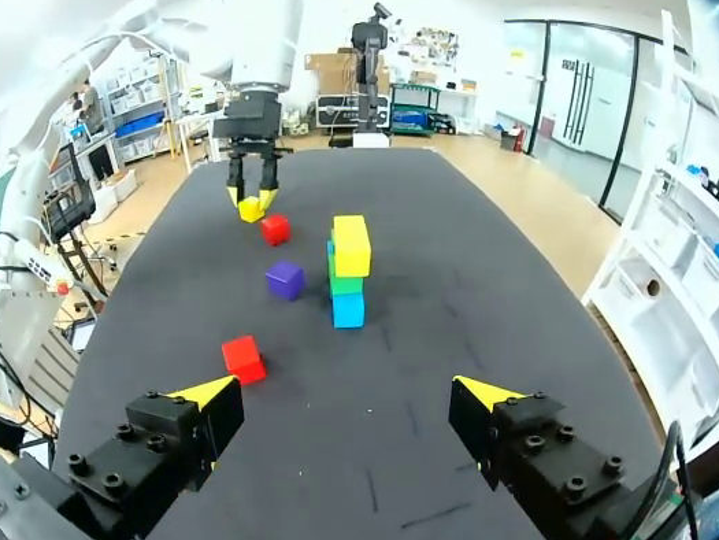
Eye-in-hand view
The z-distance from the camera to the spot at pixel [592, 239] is 2.01 m.
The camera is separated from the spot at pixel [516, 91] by 3.64 m.
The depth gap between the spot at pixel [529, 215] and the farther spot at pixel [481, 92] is 1.80 m.
